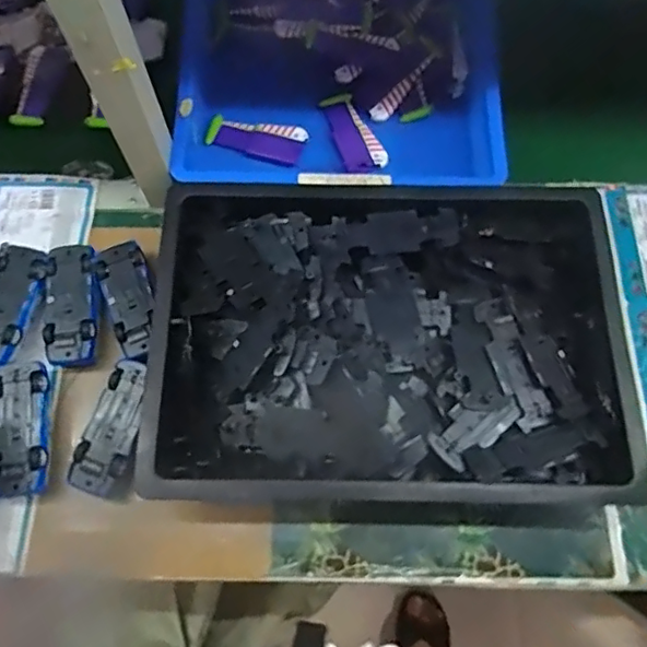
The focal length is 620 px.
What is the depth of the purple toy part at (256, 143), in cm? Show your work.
Opposite edges: (206, 131), (304, 148)
Physical size: about 12.5 cm
Size in pixels = sqrt((304 - 206)^2 + (148 - 131)^2) = 99 px
Distance from the camera = focal length * physical size / size in pixels = 620 * 12.5 / 99 = 78.3 cm
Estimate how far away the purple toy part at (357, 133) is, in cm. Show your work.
Opposite edges: (337, 94), (371, 170)
Physical size: about 10.4 cm
Size in pixels = sqrt((371 - 337)^2 + (170 - 94)^2) = 83 px
Distance from the camera = focal length * physical size / size in pixels = 620 * 10.4 / 83 = 77.7 cm
